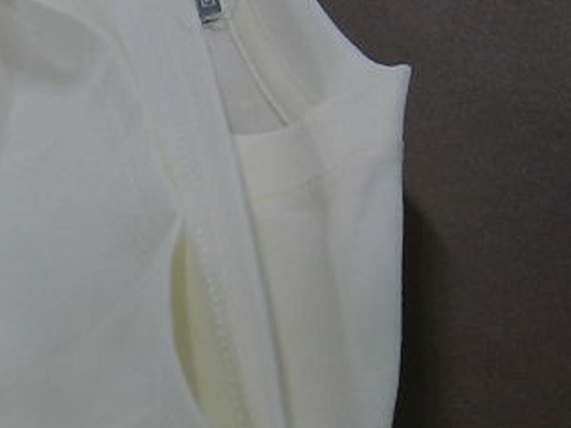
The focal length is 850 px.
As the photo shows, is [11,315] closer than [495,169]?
No

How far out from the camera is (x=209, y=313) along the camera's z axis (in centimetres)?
22.9

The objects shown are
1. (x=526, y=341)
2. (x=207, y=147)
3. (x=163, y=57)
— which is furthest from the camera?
(x=163, y=57)

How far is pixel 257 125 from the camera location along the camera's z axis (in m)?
0.265

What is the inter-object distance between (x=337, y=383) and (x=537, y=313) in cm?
5.7

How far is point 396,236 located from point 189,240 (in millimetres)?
59

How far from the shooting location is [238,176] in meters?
0.247

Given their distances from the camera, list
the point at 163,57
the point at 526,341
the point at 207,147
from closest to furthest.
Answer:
1. the point at 526,341
2. the point at 207,147
3. the point at 163,57

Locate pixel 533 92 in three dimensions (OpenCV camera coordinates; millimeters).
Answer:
(71, -35, 247)

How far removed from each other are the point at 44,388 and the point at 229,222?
8.0 centimetres

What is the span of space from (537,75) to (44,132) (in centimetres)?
16.1

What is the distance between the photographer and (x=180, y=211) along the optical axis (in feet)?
0.814

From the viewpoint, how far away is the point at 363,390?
0.699 feet

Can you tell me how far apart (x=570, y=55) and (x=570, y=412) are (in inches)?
3.97

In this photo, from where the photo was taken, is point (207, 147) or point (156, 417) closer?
point (156, 417)

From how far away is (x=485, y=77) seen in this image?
0.252m

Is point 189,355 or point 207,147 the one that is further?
point 207,147

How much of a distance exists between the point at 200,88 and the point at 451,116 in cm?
7.7

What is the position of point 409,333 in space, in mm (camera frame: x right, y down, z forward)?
(34, 33, 236)

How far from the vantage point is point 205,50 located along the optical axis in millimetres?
273

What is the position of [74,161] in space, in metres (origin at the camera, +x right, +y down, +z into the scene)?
(-0.071, -0.017, 0.280)

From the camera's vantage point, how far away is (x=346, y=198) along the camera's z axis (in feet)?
0.770

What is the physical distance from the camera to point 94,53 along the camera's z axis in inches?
11.44
